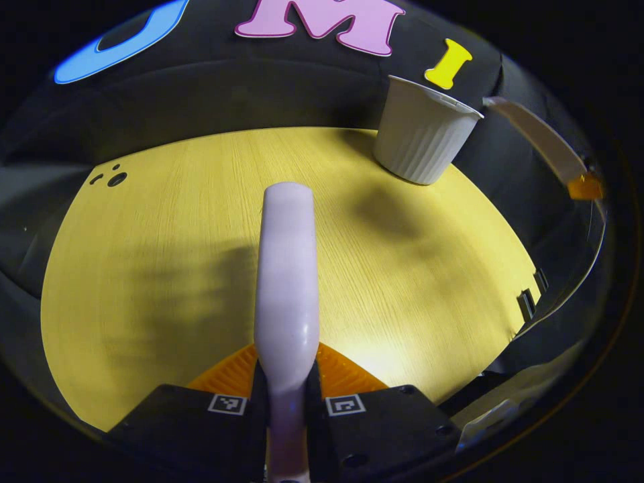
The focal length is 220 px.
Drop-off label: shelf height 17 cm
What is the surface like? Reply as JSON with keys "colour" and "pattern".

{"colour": "yellow", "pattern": "wood grain"}

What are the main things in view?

Gripper, pale handle, ribbed cup, colourful letters, wood-grain surface

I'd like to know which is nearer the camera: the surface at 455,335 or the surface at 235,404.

surface at 235,404

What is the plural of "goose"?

Geese

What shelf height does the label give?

17 cm

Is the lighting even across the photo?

No, the edges are dark

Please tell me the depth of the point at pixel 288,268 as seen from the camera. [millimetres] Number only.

115

